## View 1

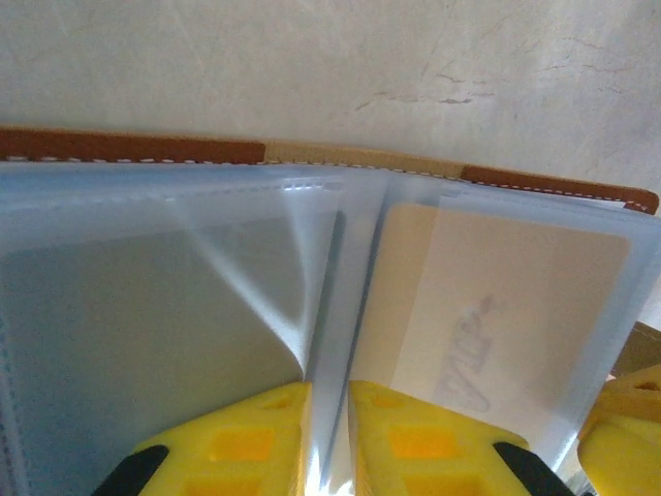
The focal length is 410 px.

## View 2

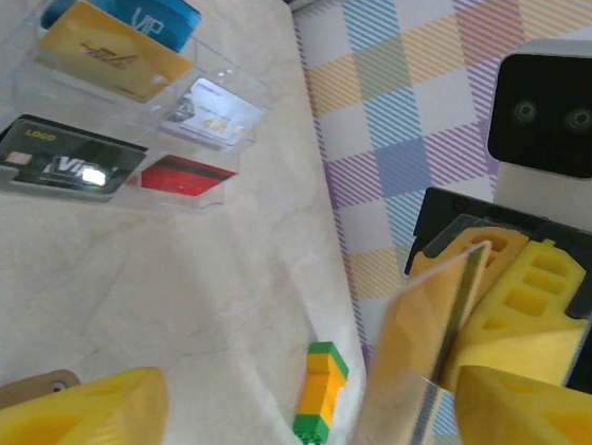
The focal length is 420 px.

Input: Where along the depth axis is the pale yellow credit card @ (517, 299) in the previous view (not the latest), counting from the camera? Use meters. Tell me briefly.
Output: Roughly 0.100 m.
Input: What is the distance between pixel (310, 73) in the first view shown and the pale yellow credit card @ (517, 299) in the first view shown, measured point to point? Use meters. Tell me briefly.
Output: Looks like 0.073 m.
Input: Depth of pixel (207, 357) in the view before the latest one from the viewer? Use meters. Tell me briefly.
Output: About 0.072 m.
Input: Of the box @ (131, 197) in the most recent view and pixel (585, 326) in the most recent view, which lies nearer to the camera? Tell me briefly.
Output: Pixel (585, 326) in the most recent view, by the look of it.
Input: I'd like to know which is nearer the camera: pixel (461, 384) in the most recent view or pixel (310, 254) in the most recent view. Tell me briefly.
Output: It looks like pixel (461, 384) in the most recent view is nearer.
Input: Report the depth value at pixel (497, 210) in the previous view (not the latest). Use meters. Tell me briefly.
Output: The camera is 0.088 m from pixel (497, 210) in the previous view (not the latest).
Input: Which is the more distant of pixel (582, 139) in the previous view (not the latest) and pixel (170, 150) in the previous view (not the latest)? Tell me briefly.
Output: Looks like pixel (582, 139) in the previous view (not the latest).
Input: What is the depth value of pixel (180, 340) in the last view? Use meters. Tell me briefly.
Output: 0.361 m or so.
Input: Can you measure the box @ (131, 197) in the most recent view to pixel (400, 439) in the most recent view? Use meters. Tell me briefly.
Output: About 0.304 m.
